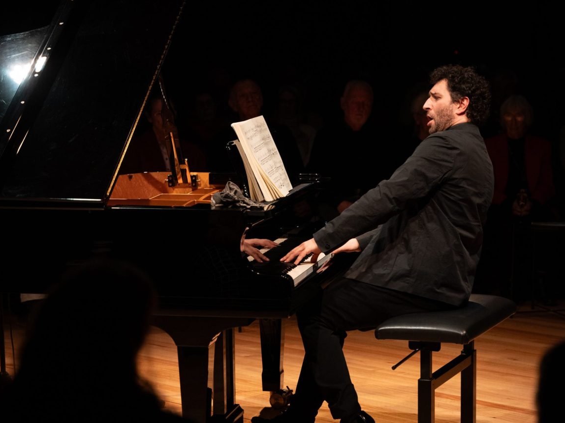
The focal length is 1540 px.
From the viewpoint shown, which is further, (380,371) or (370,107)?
(370,107)

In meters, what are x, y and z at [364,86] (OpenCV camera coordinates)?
(0.51, -0.78, 9.56)

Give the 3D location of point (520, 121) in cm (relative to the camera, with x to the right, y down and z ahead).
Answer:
(156, -59, 1012)

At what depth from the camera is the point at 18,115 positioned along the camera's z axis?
5332 mm

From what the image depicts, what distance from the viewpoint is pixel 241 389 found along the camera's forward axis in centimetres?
724

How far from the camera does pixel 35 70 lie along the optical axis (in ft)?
18.3

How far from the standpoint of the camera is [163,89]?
638 cm

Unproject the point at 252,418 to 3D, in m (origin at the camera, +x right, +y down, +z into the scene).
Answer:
(-0.12, 0.81, 6.07)

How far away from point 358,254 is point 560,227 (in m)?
3.07

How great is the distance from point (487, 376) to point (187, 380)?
10.1 ft

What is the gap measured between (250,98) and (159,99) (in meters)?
0.88

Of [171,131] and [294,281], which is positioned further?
[171,131]

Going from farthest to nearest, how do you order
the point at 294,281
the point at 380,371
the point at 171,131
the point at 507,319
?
the point at 507,319 > the point at 380,371 > the point at 171,131 > the point at 294,281

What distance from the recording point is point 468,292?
5.32 m

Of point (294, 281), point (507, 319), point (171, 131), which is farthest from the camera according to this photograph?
point (507, 319)

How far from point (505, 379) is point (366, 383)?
0.68 metres

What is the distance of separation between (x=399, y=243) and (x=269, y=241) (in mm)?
576

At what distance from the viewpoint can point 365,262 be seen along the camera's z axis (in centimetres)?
533

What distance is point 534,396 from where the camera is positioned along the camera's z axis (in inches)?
74.6

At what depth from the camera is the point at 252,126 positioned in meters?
5.51

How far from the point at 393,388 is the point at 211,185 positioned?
1.28 m

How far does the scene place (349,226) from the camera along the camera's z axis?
16.9 feet

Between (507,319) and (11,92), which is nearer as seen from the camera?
(11,92)
